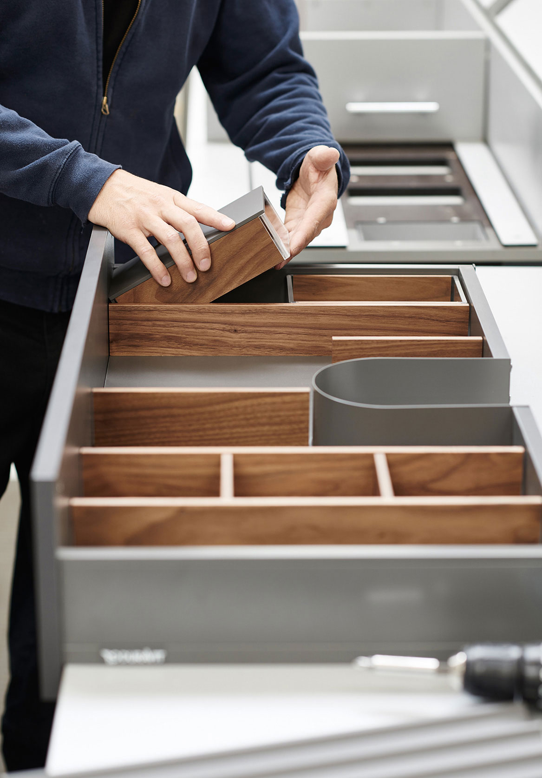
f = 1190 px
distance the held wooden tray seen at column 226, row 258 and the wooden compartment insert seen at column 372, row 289 Between the held wooden tray seen at column 226, row 258 and the wooden compartment insert seen at column 372, row 289, the distance is 0.22 metres.
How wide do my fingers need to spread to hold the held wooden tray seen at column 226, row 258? The held wooden tray seen at column 226, row 258 has a width of 0.08 metres.
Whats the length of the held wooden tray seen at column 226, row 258 The length of the held wooden tray seen at column 226, row 258 is about 0.22 metres.
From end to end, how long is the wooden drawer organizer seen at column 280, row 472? The real-world length of the wooden drawer organizer seen at column 280, row 472 comes to approximately 0.44 metres.
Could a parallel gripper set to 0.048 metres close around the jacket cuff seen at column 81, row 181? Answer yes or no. No.
